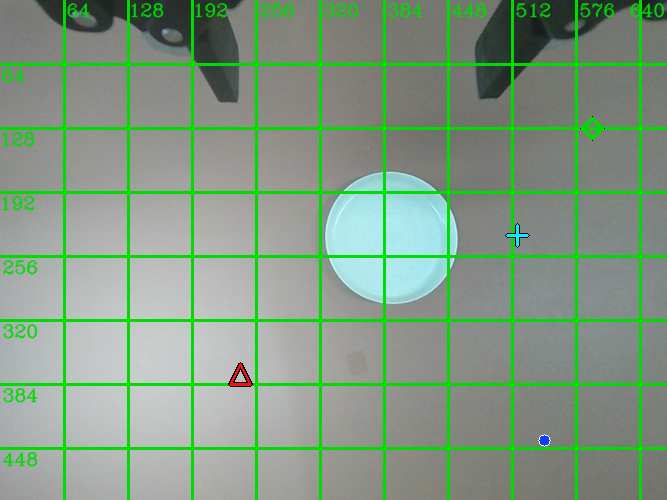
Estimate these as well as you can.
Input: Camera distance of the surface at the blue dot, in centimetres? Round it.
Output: The distance from the camera to the surface at the blue dot is 55 cm.
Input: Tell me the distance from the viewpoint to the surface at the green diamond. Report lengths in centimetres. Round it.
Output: In this image, the depth of the surface at the green diamond is roughly 61 cm.
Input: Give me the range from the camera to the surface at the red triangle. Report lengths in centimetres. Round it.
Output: The range from the camera to the surface at the red triangle is 54 cm.
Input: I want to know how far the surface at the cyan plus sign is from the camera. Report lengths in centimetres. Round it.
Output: The camera sees the surface at the cyan plus sign at a depth of 58 cm.
